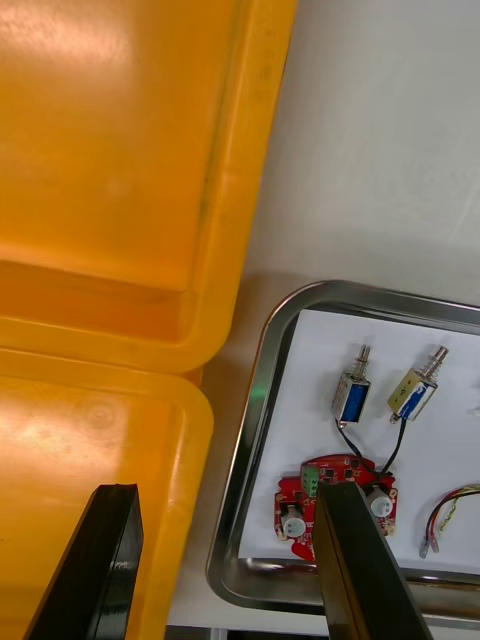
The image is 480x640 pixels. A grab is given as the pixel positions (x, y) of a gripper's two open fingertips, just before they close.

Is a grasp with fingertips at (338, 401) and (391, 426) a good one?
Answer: No

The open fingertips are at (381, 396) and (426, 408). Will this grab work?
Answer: Yes

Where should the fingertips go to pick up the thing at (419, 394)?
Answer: [[385, 383], [433, 404]]

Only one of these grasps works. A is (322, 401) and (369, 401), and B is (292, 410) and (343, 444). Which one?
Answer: A

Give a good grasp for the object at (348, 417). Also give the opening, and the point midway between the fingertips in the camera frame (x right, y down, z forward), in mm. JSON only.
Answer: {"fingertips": [[324, 380], [377, 388]], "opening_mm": 38, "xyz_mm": [80, 49, 261]}

